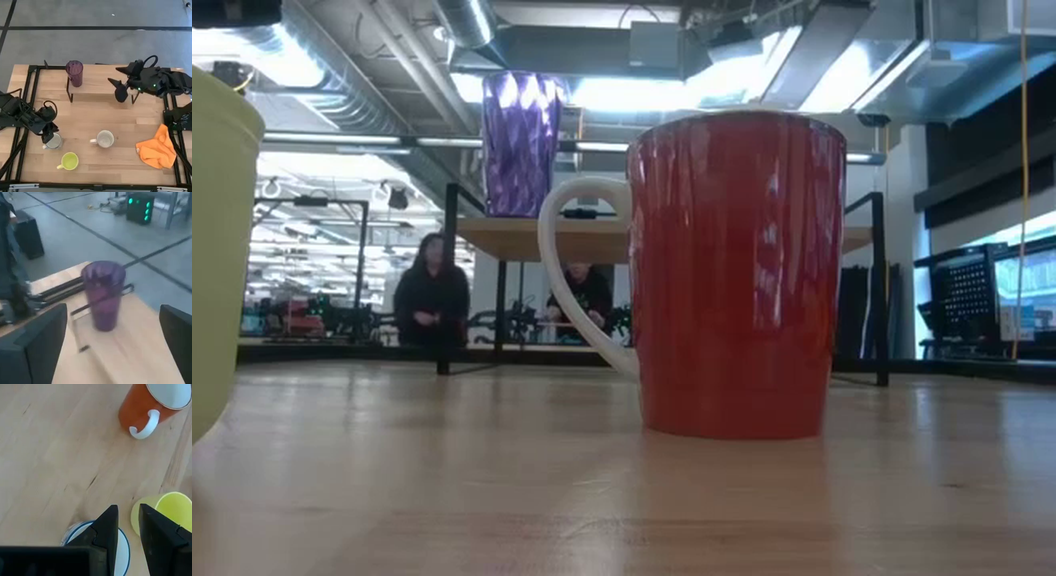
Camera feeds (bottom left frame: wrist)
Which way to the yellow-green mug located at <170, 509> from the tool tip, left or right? Confirmed: right.
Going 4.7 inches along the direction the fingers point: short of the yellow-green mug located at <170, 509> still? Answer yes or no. Yes
